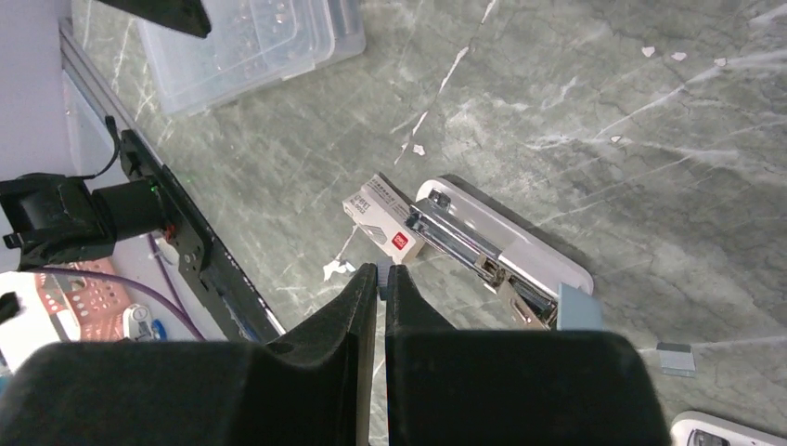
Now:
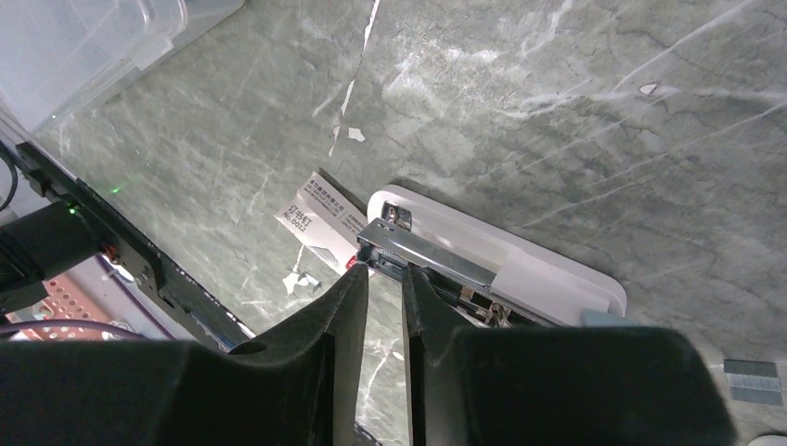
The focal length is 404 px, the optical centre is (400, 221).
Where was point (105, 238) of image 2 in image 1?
[170, 217]
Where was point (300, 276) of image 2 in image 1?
[340, 263]
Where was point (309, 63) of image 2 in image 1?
[398, 96]
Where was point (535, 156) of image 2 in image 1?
[541, 176]
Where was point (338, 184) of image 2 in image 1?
[394, 186]
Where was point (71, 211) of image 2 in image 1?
[152, 189]
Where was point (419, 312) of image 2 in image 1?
on the gripper
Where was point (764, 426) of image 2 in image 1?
[685, 404]
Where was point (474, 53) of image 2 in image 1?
[512, 104]
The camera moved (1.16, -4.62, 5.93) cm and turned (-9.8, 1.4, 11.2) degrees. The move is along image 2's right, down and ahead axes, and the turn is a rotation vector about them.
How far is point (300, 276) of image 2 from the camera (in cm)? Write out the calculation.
Same point in image 1: (340, 263)
Lens distortion: small
Corrected for the turn = (340, 263) rotated by (9.8, -1.4, -11.2) degrees = (333, 206)
Disparity in y = 206 - 276 = -70 px
Pixels from centre = 206 - 221 = -15 px
Depth = (focal length * move down - pixels from centre * move ahead) / disparity = (404 * (-4.62) - (-15) * 5.93) / (-70) = (-1866.48 - (-88.95)) / (-70) = -1777.53 / (-70) = 25.4 cm
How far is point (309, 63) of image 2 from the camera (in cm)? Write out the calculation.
Same point in image 1: (398, 96)
Lens distortion: small
Corrected for the turn = (398, 96) rotated by (9.8, -1.4, -11.2) degrees = (355, 20)
Disparity in x = 355 - 309 = 46 px
Pixels from centre = 355 - 400 = -45 px
Depth = (focal length * move right - pixels from centre * move ahead) / disparity = (404 * 1.16 - (-45) * 5.93) / 46 = (468.64 - (-266.85)) / 46 = 735.49 / 46 = 16.0 cm
